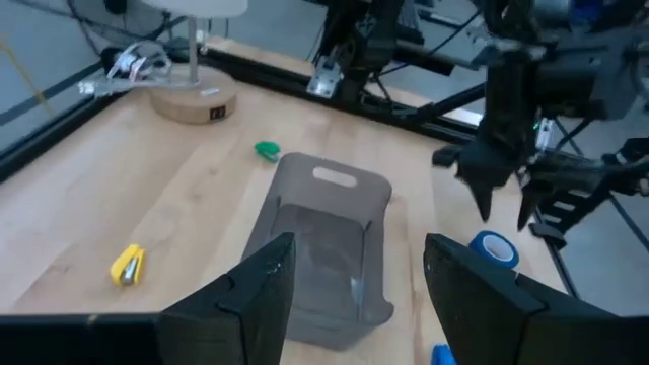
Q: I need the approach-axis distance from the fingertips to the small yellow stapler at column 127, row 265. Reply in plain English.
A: About 17.7 cm, forward only.
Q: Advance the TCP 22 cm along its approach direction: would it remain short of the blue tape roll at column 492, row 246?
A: yes
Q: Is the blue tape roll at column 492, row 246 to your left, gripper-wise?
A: no
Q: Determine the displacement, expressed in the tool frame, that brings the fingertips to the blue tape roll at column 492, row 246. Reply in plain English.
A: It's 21.5 cm to the right, 17.6 cm down and 29.7 cm forward.
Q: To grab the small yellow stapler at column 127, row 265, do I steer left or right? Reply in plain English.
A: The small yellow stapler at column 127, row 265? left.
